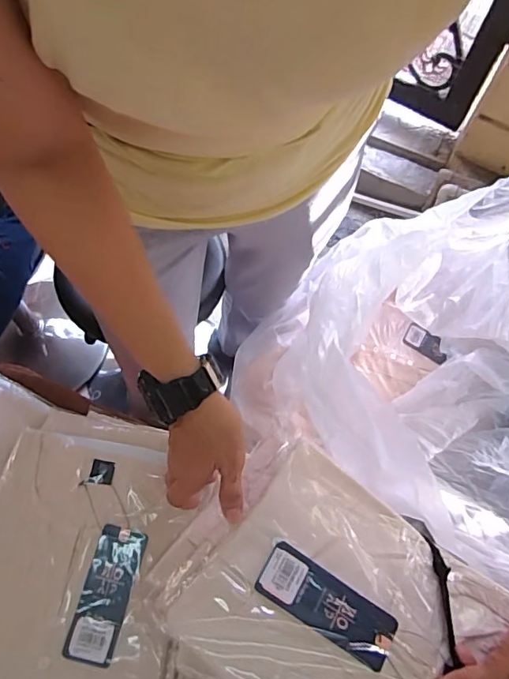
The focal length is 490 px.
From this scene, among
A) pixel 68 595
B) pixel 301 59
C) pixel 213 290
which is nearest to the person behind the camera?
pixel 301 59

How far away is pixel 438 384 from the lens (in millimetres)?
821

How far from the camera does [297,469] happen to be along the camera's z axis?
1.533 feet

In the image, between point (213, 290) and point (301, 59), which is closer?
point (301, 59)

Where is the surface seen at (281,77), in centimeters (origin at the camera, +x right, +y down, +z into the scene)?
(1.4, -14.5, 28.4)

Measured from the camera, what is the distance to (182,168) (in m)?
0.449

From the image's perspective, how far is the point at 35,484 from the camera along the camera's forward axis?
0.501m

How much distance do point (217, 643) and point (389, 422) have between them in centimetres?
26.2

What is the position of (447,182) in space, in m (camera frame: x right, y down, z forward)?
(0.559, -0.455, 1.509)

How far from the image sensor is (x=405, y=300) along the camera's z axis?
0.724 metres

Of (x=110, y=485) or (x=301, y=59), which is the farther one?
(x=110, y=485)

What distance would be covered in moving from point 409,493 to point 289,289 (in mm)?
414

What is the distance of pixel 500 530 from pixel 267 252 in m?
0.476

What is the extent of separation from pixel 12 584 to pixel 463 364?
697 millimetres

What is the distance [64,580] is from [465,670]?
360 mm

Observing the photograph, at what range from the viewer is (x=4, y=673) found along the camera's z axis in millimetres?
421

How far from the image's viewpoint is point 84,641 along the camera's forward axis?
0.432 m

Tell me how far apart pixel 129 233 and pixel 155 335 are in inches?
3.24

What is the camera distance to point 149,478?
50.2cm

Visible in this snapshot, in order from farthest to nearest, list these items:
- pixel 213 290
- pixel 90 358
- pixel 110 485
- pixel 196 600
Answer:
1. pixel 90 358
2. pixel 213 290
3. pixel 110 485
4. pixel 196 600

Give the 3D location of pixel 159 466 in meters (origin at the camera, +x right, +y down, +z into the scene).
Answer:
(-0.102, 0.135, 0.513)

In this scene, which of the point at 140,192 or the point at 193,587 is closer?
the point at 193,587

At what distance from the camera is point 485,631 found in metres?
0.444
